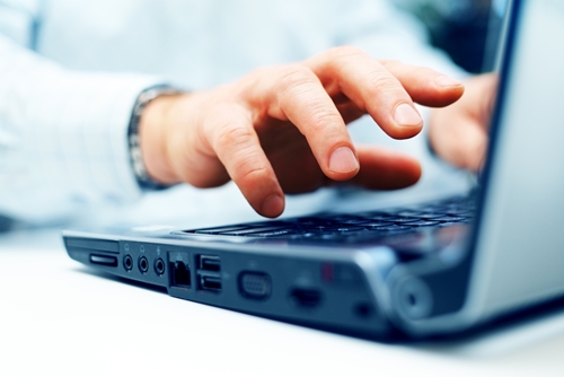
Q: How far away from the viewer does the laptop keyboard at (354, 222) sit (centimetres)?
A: approximately 57.8 centimetres
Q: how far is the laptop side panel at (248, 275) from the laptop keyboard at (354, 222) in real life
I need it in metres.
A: approximately 0.131 metres
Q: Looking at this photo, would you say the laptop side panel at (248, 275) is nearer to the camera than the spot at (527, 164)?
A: no
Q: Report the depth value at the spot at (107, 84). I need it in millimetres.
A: approximately 819 millimetres
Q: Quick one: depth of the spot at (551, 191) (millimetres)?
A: approximately 422 millimetres
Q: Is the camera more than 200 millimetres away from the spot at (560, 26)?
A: yes
